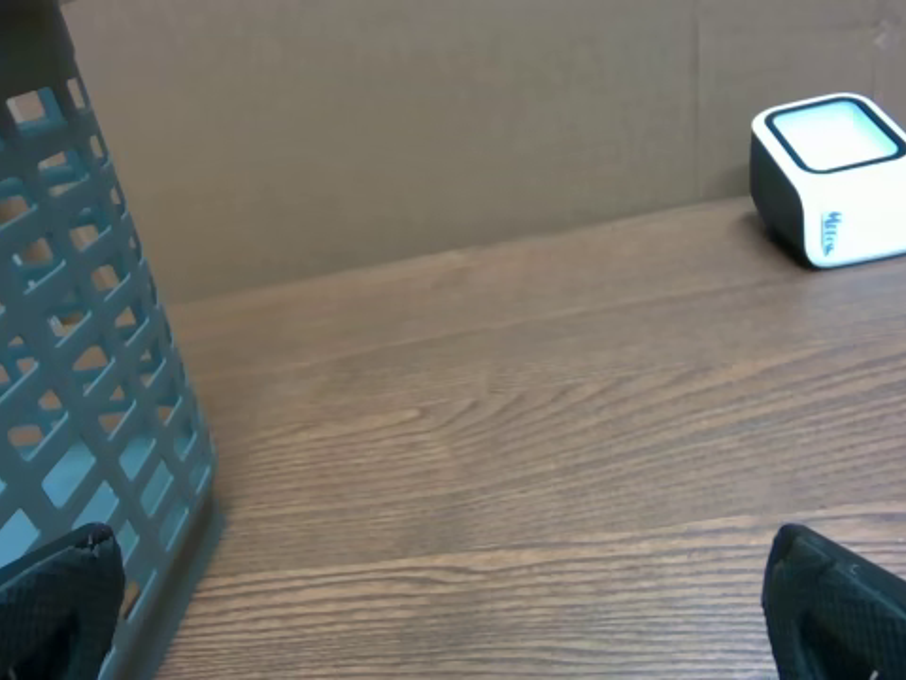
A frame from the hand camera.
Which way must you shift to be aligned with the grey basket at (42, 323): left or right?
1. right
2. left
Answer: 2
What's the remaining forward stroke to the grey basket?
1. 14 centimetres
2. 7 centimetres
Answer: 1
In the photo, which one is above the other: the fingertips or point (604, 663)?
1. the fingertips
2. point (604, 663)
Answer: 1
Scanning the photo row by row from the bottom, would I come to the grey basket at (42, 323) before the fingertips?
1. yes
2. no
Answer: 2
